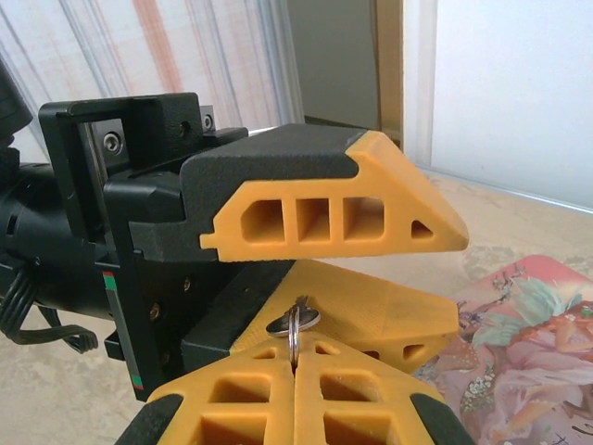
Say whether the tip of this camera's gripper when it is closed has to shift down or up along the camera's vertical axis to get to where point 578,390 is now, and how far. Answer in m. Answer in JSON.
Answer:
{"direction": "down", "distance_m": 0.065}

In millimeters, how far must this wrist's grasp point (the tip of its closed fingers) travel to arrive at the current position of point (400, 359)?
29

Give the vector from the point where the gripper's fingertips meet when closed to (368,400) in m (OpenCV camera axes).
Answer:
(0.013, 0.001, -0.021)

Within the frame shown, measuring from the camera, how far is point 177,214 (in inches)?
3.40

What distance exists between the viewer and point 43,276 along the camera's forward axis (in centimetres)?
13.0

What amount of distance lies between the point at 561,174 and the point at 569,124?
0.075 meters

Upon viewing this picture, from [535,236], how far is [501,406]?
11.90 inches

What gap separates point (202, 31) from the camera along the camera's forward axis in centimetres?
66.1

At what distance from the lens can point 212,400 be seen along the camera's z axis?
0.065 metres

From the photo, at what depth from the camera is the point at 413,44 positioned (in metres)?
0.623

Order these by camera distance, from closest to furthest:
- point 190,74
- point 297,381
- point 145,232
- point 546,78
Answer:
point 297,381 < point 145,232 < point 546,78 < point 190,74

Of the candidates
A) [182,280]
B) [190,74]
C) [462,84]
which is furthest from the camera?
[190,74]

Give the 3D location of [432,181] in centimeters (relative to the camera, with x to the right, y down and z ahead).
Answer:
(22.0, -6.6, 59.3)

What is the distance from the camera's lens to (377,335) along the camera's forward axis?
4.00 inches

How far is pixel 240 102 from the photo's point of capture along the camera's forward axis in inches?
29.78

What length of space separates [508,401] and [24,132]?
65.7cm

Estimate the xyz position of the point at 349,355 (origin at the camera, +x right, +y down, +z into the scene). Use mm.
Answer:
(11, 29, 79)

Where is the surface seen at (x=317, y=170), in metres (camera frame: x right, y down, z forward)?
(0.004, -0.011, 0.075)

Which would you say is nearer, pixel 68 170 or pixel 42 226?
pixel 68 170

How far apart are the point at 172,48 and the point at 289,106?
10.88 inches

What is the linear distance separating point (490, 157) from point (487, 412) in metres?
0.492

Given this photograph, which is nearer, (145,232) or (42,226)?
(145,232)

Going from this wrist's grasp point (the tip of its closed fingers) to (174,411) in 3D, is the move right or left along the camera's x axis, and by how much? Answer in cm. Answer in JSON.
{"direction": "left", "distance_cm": 2.1}

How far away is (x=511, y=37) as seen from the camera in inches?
19.55

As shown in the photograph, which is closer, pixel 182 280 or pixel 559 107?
pixel 182 280

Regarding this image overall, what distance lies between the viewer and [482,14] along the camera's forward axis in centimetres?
51.2

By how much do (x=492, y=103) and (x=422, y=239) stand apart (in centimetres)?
58.4
